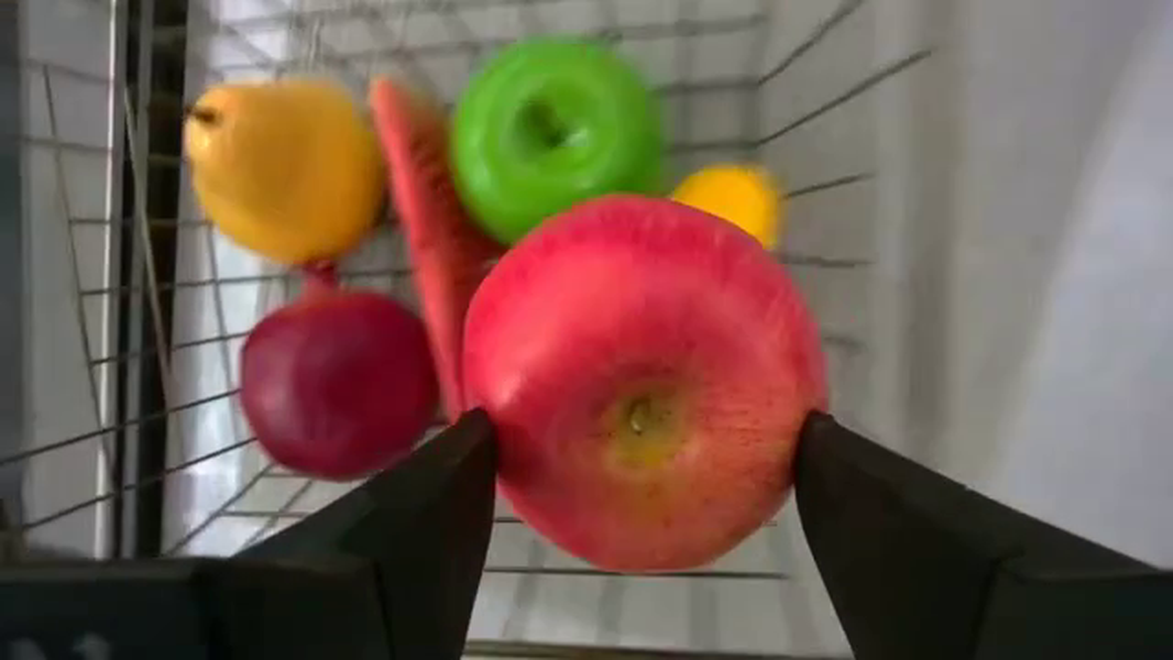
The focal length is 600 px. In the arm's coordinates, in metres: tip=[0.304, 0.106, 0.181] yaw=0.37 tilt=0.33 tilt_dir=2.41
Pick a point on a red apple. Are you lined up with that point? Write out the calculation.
Red apple: pixel (642, 378)
Going straight down, the gripper lands at: (647, 439)
Error right in the image ≈ 0.000 m
Error up in the image ≈ 0.013 m
Image right, in the arm's axes = (cos(yaw), sin(yaw)) = (cos(0.37), sin(0.37)) = (0.932, 0.362)
Image up, in the arm's axes = (-sin(yaw), cos(yaw)) = (-0.362, 0.932)
Move = error right * image right + error up * image up = 0.000 * (0.932, 0.362) + 0.013 * (-0.362, 0.932) = (-0.005, 0.012) m
Goal = tip + move = (0.304, 0.106) + (-0.005, 0.012) = (0.299, 0.118) m
Length of the move = sqrt((-0.005)^2 + 0.012^2) = 0.013 m
Lined up (within 0.02 m)? 0.013 < 0.02, so yes
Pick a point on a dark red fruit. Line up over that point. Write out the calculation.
Dark red fruit: pixel (339, 384)
Going straight down, the gripper lands at: (647, 439)
Error right in the image ≈ -0.117 m
Error up in the image ≈ -0.004 m
Image right, in the arm's axes = (cos(yaw), sin(yaw)) = (cos(0.37), sin(0.37)) = (0.932, 0.362)
Image up, in the arm's axes = (-sin(yaw), cos(yaw)) = (-0.362, 0.932)
Move = error right * image right + error up * image up = -0.117 * (0.932, 0.362) + (-0.004) * (-0.362, 0.932) = (-0.108, -0.046) m
Goal = tip + move = (0.304, 0.106) + (-0.108, -0.046) = (0.196, 0.060) m
Length of the move = sqrt((-0.108)^2 + (-0.046)^2) = 0.117 m
Already lined up (within 0.02 m)? 0.117 >= 0.02, so no
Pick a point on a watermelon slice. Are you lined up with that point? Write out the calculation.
Watermelon slice: pixel (418, 220)
Going straight down, the gripper lands at: (647, 439)
Error right in the image ≈ -0.083 m
Error up in the image ≈ 0.052 m
Image right, in the arm's axes = (cos(yaw), sin(yaw)) = (cos(0.37), sin(0.37)) = (0.932, 0.362)
Image up, in the arm's axes = (-sin(yaw), cos(yaw)) = (-0.362, 0.932)
Move = error right * image right + error up * image up = -0.083 * (0.932, 0.362) + 0.052 * (-0.362, 0.932) = (-0.096, 0.018) m
Goal = tip + move = (0.304, 0.106) + (-0.096, 0.018) = (0.208, 0.124) m
Length of the move = sqrt((-0.096)^2 + 0.018^2) = 0.098 m
Lined up (within 0.02 m)? 0.098 >= 0.02, so no
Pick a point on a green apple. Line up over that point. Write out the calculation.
Green apple: pixel (554, 132)
Going straight down, the gripper lands at: (647, 439)
Error right in the image ≈ -0.037 m
Error up in the image ≈ 0.082 m
Image right, in the arm's axes = (cos(yaw), sin(yaw)) = (cos(0.37), sin(0.37)) = (0.932, 0.362)
Image up, in the arm's axes = (-sin(yaw), cos(yaw)) = (-0.362, 0.932)
Move = error right * image right + error up * image up = -0.037 * (0.932, 0.362) + 0.082 * (-0.362, 0.932) = (-0.064, 0.063) m
Goal = tip + move = (0.304, 0.106) + (-0.064, 0.063) = (0.240, 0.169) m
Length of the move = sqrt((-0.064)^2 + 0.063^2) = 0.090 m
Already lined up (within 0.02 m)? 0.090 >= 0.02, so no
